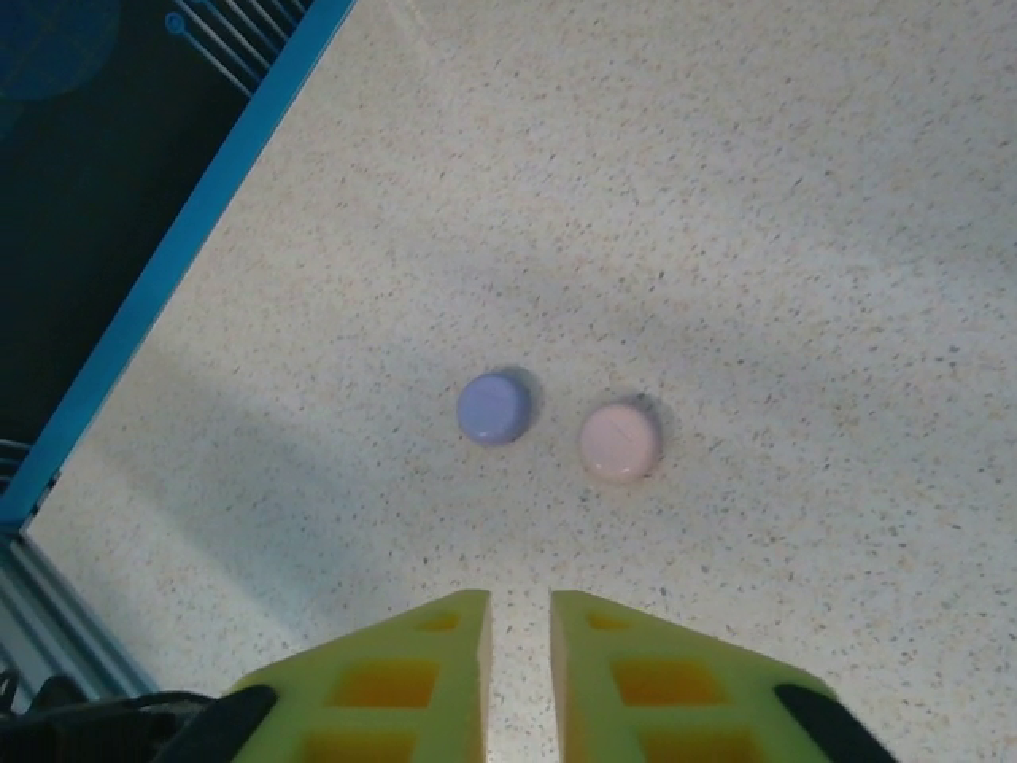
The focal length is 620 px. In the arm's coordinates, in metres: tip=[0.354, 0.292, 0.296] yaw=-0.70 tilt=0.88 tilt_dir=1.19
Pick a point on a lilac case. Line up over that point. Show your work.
Lilac case: at (494, 407)
Going straight down, the gripper lands at: (703, 619)
Offset right in the image ≈ -0.116 m
Offset up in the image ≈ 0.131 m
Image right, in the arm's axes = (cos(yaw), sin(yaw)) = (cos(-0.70), sin(-0.70)) = (0.765, -0.644)
Image up, in the arm's axes = (-sin(yaw), cos(yaw)) = (0.644, 0.765)
Move = offset right · image right + offset up · image up = -0.116 · (0.765, -0.644) + 0.131 · (0.644, 0.765) = (-0.004, 0.175) m
Goal = tip + move = (0.354, 0.292) + (-0.004, 0.175) = (0.350, 0.467) m
Length of the move = √((-0.004)² + 0.175²) = 0.175 m
Lined up to begin with (within 0.02 m)? 0.175 ≥ 0.02, so no
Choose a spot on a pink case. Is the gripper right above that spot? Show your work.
Pink case: at (618, 441)
Going straight down, the gripper lands at: (703, 619)
Offset right in the image ≈ -0.036 m
Offset up in the image ≈ 0.100 m
Image right, in the arm's axes = (cos(yaw), sin(yaw)) = (cos(-0.70), sin(-0.70)) = (0.765, -0.644)
Image up, in the arm's axes = (-sin(yaw), cos(yaw)) = (0.644, 0.765)
Move = offset right · image right + offset up · image up = -0.036 · (0.765, -0.644) + 0.100 · (0.644, 0.765) = (0.037, 0.100) m
Goal = tip + move = (0.354, 0.292) + (0.037, 0.100) = (0.391, 0.392) m
Length of the move = √(0.037² + 0.100²) = 0.107 m
Lined up (within 0.02 m)? 0.107 ≥ 0.02, so no
